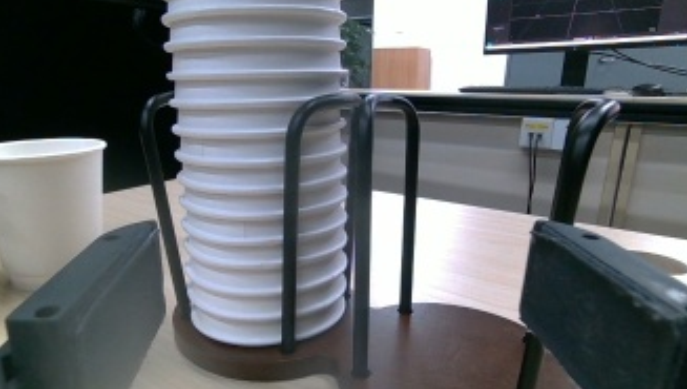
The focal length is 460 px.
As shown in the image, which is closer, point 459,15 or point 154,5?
point 154,5

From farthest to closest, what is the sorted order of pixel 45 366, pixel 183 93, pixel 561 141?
pixel 561 141 > pixel 183 93 > pixel 45 366

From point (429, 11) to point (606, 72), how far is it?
1.787 metres

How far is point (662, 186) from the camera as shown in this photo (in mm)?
1251

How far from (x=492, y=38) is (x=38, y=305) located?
1881mm

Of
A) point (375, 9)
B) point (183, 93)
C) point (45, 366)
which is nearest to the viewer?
point (45, 366)

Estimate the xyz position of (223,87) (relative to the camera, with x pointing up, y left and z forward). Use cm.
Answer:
(4.4, 5.0, 18.7)

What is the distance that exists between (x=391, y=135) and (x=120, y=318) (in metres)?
1.605

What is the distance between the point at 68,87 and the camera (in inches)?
46.31

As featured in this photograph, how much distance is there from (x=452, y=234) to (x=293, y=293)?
0.824 feet

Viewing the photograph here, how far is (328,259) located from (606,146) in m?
1.321

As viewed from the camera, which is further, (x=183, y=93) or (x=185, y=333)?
(x=185, y=333)

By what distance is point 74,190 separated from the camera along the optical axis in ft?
0.934

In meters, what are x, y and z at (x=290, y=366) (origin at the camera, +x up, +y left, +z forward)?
(-0.080, 0.025, 0.207)

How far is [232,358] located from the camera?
0.678 ft

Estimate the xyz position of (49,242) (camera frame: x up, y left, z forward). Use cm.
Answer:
(-3.1, 19.3, 28.1)

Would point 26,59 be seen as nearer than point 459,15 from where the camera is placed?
Yes

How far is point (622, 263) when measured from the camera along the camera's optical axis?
0.258 ft

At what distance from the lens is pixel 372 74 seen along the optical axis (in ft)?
14.623

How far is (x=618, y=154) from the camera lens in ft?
4.267

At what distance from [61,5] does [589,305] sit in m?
1.415

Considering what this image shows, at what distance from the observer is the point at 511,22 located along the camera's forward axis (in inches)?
67.15

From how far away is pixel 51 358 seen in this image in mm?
59
